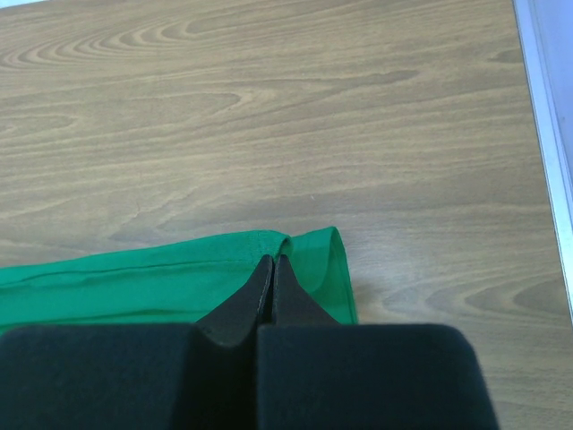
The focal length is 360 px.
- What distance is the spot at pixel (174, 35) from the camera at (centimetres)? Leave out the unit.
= 30.7
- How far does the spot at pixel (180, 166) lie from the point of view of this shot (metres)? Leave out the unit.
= 0.276
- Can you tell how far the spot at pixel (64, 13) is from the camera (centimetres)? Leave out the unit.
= 33.6
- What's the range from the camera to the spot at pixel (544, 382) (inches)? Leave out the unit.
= 7.9
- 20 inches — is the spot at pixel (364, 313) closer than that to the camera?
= Yes.
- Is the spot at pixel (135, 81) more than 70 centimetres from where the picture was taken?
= No.
